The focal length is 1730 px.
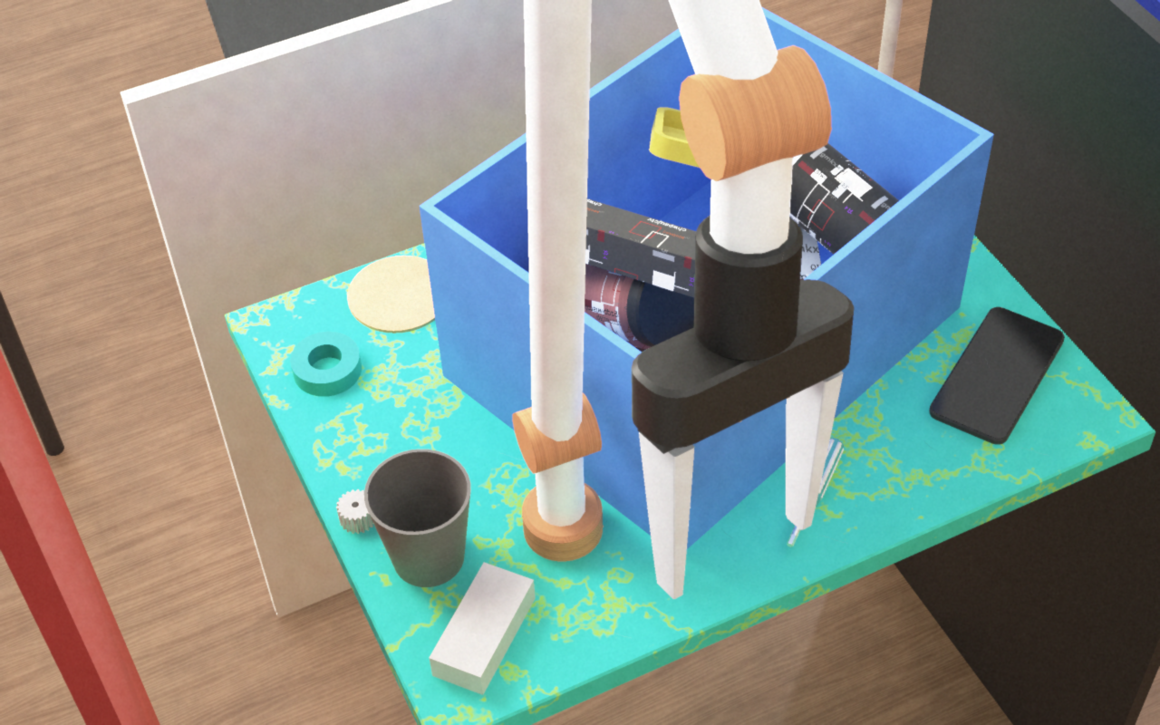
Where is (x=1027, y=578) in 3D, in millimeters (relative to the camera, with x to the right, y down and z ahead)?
(550, 266, 2131)

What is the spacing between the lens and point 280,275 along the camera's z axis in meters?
2.009

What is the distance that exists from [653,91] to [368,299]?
34.3 centimetres

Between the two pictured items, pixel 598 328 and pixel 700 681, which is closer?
pixel 598 328

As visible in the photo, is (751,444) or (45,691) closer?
(751,444)

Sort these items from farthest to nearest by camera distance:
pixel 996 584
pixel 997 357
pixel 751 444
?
pixel 996 584, pixel 997 357, pixel 751 444

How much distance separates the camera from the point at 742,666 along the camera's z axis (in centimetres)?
238.9

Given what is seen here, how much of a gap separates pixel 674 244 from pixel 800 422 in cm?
46.4

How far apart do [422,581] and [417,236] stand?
69.1 cm

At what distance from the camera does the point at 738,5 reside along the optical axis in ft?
2.702

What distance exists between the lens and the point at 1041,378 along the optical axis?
5.241 ft

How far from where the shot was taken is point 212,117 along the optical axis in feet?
5.941

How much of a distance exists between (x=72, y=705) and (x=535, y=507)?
3.826ft

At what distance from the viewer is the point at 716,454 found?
4.696 ft

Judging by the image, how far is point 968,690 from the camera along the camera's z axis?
235.4 centimetres

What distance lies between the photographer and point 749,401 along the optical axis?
0.931 meters

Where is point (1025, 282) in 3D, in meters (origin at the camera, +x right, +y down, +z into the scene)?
(0.485, -0.087, 1.888)

